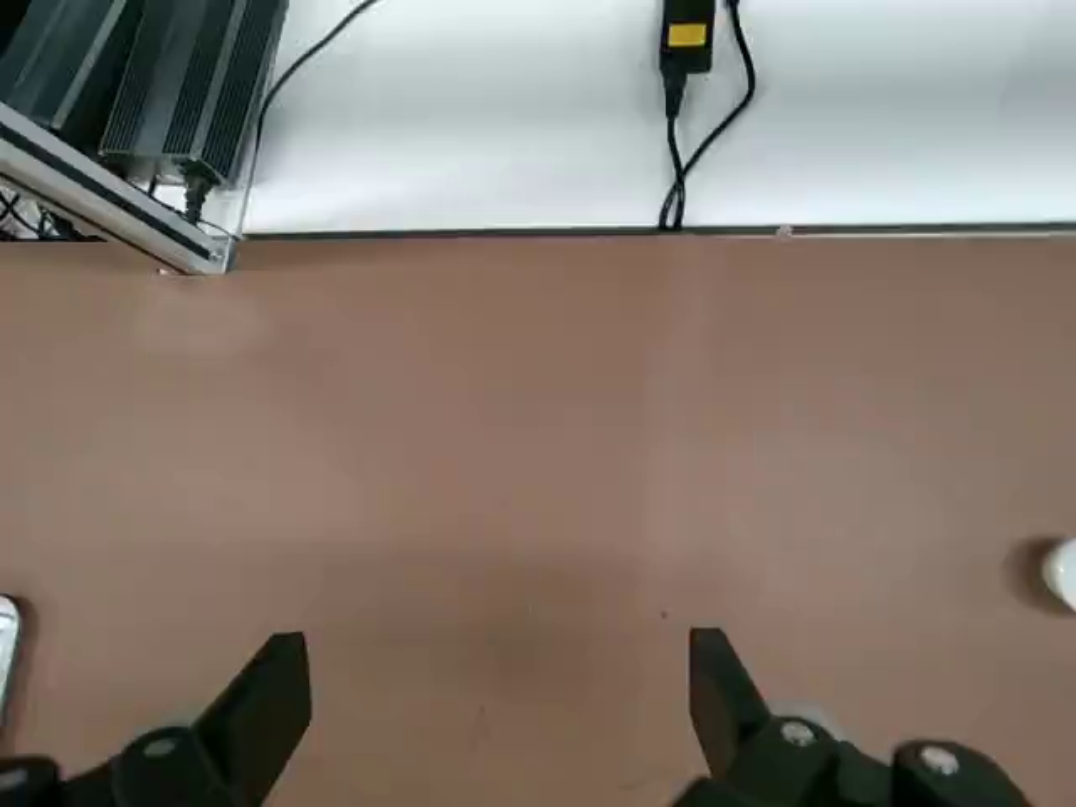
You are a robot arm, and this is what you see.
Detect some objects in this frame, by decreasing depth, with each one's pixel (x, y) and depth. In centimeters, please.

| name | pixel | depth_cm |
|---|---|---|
| black power adapter | [686, 46] | 54.6 |
| silver metal object | [34, 162] | 46.8 |

